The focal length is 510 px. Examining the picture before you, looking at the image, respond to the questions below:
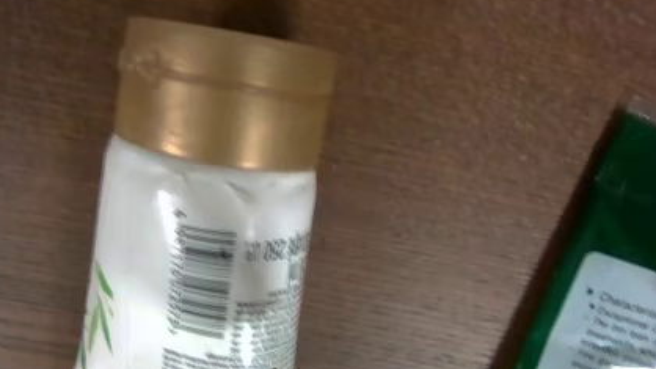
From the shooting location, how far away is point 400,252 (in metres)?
0.158

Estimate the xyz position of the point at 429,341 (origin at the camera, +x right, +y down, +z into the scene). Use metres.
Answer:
(0.032, 0.051, 0.164)

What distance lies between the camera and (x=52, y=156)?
0.473 ft

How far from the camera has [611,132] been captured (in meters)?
0.157

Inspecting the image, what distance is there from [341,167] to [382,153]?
0.041ft

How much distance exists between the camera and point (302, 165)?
0.119 m

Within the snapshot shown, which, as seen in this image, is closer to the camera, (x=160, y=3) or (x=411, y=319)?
(x=160, y=3)

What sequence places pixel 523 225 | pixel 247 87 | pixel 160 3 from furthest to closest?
pixel 523 225 → pixel 160 3 → pixel 247 87

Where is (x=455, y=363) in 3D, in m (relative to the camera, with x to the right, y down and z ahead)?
(0.041, 0.059, 0.167)

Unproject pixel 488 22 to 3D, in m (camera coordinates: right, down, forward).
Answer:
(0.044, -0.045, 0.149)

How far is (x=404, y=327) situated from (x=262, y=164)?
8.2 centimetres

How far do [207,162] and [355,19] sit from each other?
0.064m

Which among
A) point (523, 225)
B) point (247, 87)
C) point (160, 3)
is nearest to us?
point (247, 87)

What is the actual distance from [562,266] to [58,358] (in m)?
0.162

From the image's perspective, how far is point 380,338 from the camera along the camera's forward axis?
6.42 inches

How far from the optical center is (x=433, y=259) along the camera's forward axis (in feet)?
0.524

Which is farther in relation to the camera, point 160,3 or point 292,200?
point 160,3

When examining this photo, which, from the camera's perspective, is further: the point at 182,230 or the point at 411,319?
the point at 411,319

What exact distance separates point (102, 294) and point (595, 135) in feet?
0.475

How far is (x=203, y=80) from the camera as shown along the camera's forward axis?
106 mm

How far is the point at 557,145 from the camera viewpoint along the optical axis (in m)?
0.156

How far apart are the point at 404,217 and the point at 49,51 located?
0.113 metres

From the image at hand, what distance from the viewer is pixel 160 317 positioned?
0.375 feet
